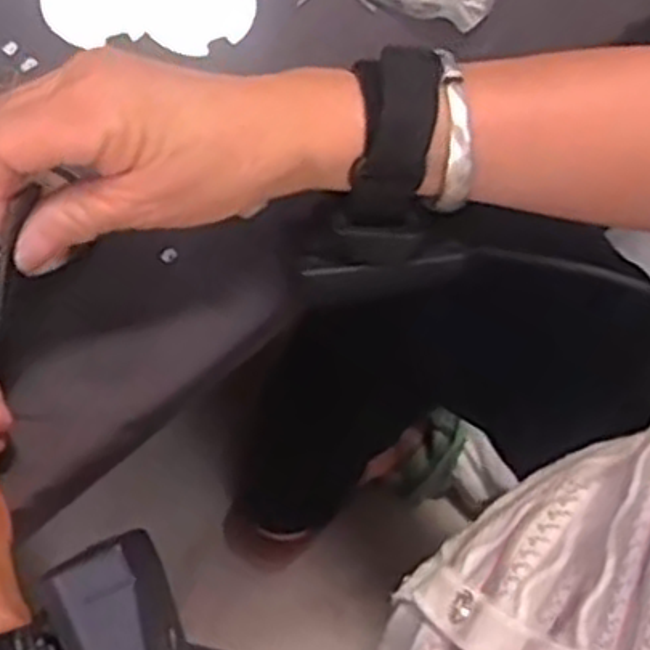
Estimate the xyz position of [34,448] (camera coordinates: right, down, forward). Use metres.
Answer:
(-0.115, 0.049, 0.390)

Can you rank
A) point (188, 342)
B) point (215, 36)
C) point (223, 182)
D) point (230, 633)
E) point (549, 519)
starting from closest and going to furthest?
point (223, 182) → point (549, 519) → point (188, 342) → point (215, 36) → point (230, 633)

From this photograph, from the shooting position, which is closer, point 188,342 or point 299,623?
point 188,342

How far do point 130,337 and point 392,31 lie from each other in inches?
7.66

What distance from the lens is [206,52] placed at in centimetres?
45.7

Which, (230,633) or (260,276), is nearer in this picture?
(260,276)

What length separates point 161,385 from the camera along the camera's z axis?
1.344 ft

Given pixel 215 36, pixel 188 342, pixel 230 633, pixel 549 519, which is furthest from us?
pixel 230 633

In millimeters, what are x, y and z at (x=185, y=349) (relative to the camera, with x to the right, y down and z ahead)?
(-59, 10, 414)

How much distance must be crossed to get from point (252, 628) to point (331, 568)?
0.264ft

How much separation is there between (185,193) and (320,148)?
0.05 metres

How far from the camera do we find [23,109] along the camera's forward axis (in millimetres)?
316

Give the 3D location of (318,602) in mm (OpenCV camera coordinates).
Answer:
(-7, 228, 839)

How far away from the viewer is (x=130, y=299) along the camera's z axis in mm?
416

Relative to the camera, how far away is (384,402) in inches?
28.19

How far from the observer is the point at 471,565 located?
1.309ft

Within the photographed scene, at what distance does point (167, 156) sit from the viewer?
32.8cm

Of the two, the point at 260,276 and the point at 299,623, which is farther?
the point at 299,623

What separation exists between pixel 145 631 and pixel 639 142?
0.24 m

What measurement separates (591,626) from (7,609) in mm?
180

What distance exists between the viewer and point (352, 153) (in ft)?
1.16

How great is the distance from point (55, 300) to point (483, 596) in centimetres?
20.5

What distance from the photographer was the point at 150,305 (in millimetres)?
417
